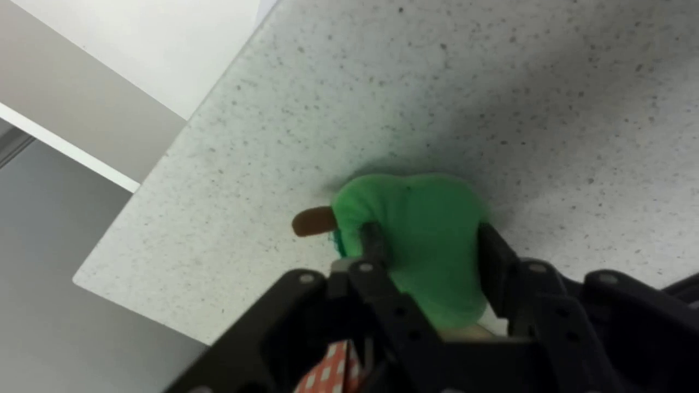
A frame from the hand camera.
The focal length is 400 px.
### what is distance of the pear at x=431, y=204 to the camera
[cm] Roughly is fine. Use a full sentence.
The distance between the camera and the pear at x=431, y=204 comes out to 16 centimeters.

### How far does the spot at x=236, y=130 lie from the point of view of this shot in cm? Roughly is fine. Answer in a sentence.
Judging by eye, the spot at x=236, y=130 is 18 centimeters from the camera.

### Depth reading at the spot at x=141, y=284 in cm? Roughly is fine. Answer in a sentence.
The spot at x=141, y=284 lies at roughly 27 centimeters from the camera.

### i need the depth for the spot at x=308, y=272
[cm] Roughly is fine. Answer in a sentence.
The camera sees the spot at x=308, y=272 at a depth of 12 centimeters.

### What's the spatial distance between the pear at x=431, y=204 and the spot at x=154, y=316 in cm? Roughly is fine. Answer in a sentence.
A straight line from the pear at x=431, y=204 to the spot at x=154, y=316 would be 23 centimeters long.

